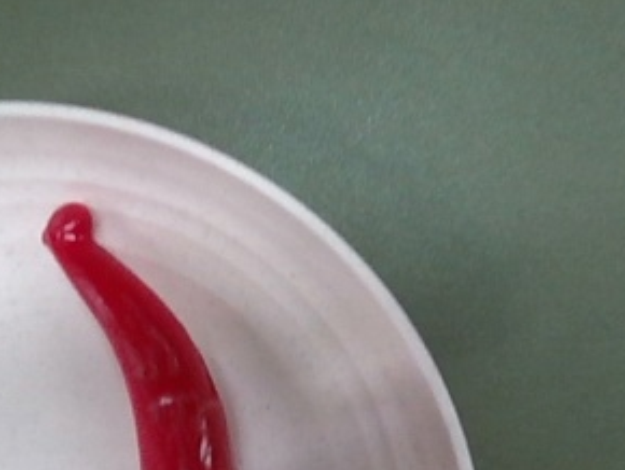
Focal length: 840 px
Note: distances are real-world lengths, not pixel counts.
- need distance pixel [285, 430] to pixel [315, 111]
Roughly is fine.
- The Euclidean distance from pixel [285, 430] to pixel [315, 111] measures 75 mm.
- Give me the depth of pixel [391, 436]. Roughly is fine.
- The camera sees pixel [391, 436] at a depth of 184 mm.
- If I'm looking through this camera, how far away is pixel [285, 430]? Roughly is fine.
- Pixel [285, 430] lies at roughly 190 mm from the camera.
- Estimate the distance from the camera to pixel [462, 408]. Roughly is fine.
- In camera coordinates, pixel [462, 408] has a depth of 199 mm.
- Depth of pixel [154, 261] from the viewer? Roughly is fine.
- Measured from the camera, pixel [154, 261] is 188 mm away.
